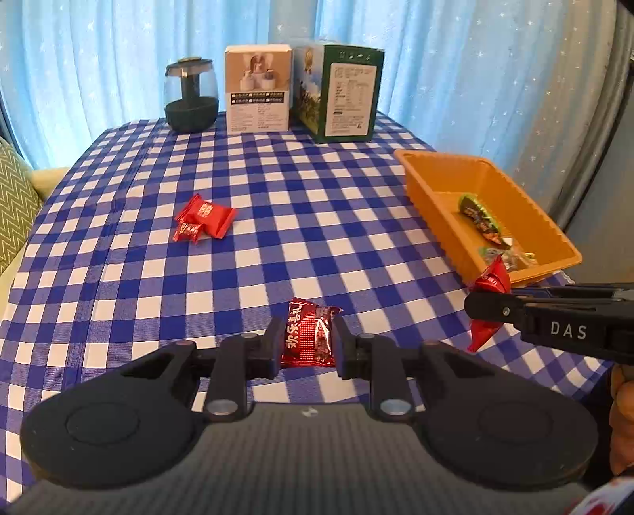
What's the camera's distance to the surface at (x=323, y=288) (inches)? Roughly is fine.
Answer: about 12 in
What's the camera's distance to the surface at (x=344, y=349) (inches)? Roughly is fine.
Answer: about 4 in
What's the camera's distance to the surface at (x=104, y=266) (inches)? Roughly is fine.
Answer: about 12 in
